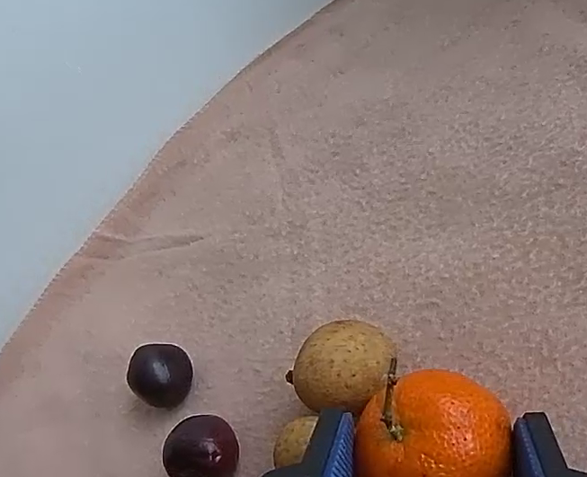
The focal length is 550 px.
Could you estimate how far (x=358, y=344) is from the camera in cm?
14.0

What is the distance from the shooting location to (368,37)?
0.285 metres

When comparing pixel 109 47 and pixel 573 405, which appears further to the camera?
pixel 109 47

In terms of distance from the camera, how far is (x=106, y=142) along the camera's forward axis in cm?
29.9

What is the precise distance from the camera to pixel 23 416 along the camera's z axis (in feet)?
0.838

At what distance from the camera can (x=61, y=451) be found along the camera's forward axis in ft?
0.720

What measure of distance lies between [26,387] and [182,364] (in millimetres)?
134

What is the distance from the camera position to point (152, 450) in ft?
0.613

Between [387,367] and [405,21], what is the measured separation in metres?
0.206

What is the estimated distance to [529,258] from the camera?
0.481 feet

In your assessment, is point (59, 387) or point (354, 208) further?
point (59, 387)

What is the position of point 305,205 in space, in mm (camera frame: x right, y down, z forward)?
(5, -13, 222)

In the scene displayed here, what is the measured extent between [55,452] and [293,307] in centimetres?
13.5

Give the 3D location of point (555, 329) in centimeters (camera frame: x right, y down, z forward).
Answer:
(6.7, 2.3, 12.9)

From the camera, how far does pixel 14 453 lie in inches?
9.49

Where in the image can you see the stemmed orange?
(435, 447)

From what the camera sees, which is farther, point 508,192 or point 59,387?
point 59,387

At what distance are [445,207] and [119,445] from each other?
0.498ft
